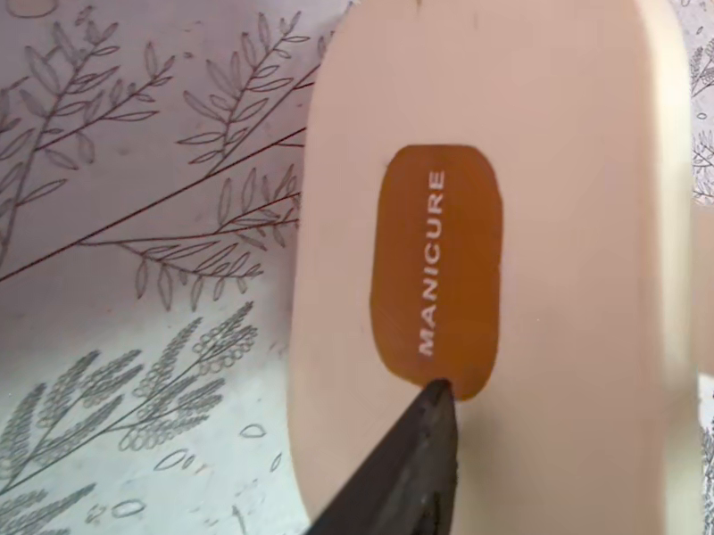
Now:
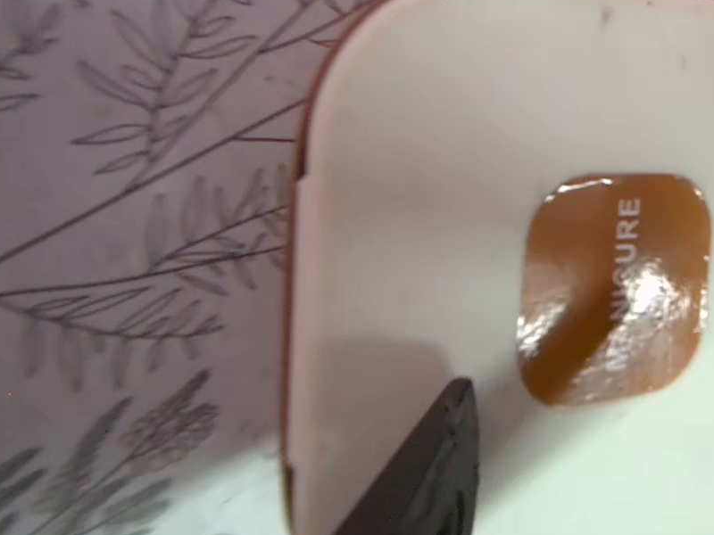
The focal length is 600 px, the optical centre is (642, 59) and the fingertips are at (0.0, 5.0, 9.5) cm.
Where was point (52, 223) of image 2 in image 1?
[161, 195]
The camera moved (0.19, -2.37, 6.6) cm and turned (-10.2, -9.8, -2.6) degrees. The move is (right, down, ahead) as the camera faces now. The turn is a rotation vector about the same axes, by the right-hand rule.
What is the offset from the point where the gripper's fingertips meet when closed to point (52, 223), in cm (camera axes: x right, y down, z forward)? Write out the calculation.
Same point in image 1: (161, 195)
Lens distortion: small
Corrected for the turn = (161, 195) rotated by (10.2, 9.8, 2.6) degrees = (315, 60)
Parallax in x = 315 - 52 = 263 px
Pixels from centre = 315 - 642 = -327 px
Depth = (focal length × move right - pixels from centre × move ahead) / parallax = (600 × 0.19 - (-327) × 6.6) / 263 = (114 - (-2158.2)) / 263 = 2272.2 / 263 = 8.6 cm
Right of the camera ≈ -8.5 cm
Down from the camera ≈ 2.2 cm
From the fingertips = (right, down, depth) - fingertips = (-8.5, 2.2, 8.6) - (0.0, 5.0, 9.5) = (-8.5, -2.8, -0.9) cm
Between the fingers? no
